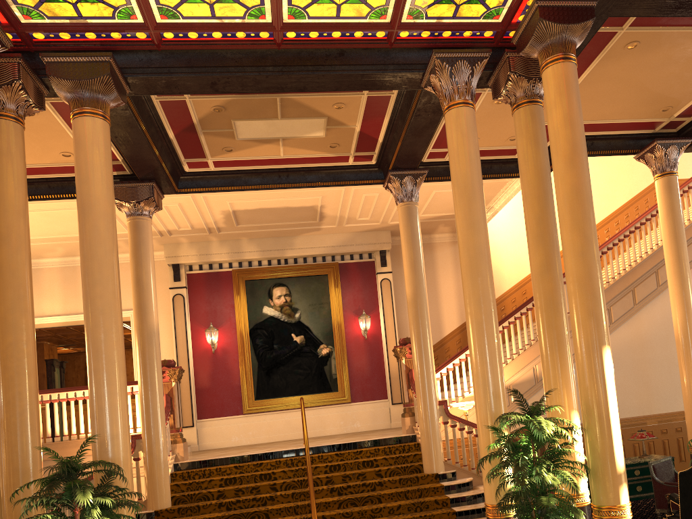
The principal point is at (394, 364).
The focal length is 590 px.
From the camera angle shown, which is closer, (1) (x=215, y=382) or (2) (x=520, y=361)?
(2) (x=520, y=361)

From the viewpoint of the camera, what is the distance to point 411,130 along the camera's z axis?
823 cm

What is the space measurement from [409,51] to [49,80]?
3.77m

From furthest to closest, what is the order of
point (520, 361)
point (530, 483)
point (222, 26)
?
point (520, 361), point (222, 26), point (530, 483)

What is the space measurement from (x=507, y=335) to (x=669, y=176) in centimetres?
377

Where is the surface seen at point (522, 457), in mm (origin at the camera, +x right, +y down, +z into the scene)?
(1220, 871, 5466)

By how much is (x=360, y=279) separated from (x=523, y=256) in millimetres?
4401

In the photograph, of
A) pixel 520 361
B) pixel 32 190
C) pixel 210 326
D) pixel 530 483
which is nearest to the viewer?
pixel 530 483

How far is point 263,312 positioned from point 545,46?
9.51 m

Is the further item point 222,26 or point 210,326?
point 210,326

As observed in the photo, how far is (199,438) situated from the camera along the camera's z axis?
13.6m

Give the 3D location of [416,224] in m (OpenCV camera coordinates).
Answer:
(0.37, -2.32, 9.71)

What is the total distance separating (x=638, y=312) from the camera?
11730mm

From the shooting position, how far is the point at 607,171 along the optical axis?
1607 centimetres

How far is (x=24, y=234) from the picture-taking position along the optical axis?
5.83m

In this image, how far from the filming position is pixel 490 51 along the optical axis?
6.49 metres

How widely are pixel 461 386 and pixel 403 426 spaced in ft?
10.8

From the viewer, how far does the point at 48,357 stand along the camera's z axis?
622 inches

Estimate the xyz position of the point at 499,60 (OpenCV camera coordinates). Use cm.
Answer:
(118, -348, 673)

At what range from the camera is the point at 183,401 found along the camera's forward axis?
1349cm

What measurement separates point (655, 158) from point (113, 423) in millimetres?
8964

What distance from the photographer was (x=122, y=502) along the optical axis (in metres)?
5.43
